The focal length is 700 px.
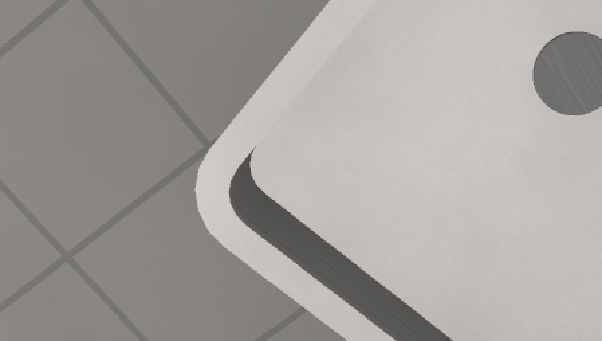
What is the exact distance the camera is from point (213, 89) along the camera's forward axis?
184 millimetres

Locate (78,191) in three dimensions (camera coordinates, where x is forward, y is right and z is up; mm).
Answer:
(197, -58, -5)

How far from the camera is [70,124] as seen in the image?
0.192 meters

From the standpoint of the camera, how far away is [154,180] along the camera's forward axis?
0.194m

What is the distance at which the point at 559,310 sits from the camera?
186mm

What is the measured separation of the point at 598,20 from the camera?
16.3 centimetres

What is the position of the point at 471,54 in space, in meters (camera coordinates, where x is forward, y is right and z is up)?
(0.170, 0.042, 0.029)

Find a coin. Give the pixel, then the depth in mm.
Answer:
[575, 73], 165 mm

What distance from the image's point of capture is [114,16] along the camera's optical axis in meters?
0.183

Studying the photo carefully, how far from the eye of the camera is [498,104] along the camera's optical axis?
17.2 cm

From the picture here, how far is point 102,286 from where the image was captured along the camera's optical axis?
8.05 inches
